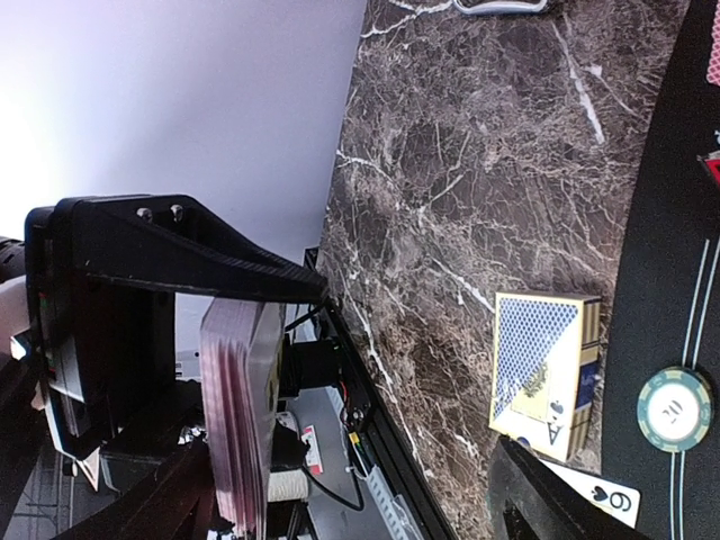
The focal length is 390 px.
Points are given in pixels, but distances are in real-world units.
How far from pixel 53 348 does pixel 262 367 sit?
80 mm

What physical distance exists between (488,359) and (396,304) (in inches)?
5.34

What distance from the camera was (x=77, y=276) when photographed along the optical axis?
99 millimetres

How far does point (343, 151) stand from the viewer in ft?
1.597

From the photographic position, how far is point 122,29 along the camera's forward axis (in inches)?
14.03

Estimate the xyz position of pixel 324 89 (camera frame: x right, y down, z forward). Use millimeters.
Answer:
(-35, -253, 498)

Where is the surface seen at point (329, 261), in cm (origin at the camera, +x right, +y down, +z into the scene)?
(-2.9, -1.3, 55.0)

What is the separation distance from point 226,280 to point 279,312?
22 mm

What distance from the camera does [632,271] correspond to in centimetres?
15.3

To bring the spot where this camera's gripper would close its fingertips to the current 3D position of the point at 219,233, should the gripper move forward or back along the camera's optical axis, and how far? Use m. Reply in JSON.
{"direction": "forward", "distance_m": 0.048}

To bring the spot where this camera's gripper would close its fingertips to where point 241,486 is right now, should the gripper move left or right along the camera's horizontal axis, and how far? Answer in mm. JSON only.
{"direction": "left", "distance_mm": 27}

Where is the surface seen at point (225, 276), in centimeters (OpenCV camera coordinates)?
(-3.5, 0.2, 10.7)

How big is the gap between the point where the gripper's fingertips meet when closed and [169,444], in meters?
0.076

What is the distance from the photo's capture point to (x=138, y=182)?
0.477 meters

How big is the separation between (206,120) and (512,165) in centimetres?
40.2

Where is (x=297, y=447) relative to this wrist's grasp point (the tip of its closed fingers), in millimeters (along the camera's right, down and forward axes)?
(-21, 16, 44)

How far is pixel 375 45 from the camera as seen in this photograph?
0.392 m

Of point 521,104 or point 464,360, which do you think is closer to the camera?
point 521,104

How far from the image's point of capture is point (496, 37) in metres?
0.225

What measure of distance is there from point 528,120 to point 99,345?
25.3 cm

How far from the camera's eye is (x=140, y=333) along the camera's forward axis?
0.141m

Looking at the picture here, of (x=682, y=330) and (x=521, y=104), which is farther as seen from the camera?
(x=521, y=104)

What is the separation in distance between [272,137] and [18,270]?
43.6 centimetres

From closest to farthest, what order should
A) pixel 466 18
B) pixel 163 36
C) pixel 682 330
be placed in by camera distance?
pixel 682 330
pixel 466 18
pixel 163 36

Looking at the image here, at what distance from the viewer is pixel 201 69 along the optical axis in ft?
1.397

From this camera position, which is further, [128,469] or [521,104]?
[521,104]

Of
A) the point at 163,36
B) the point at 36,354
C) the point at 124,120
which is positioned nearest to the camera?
the point at 36,354
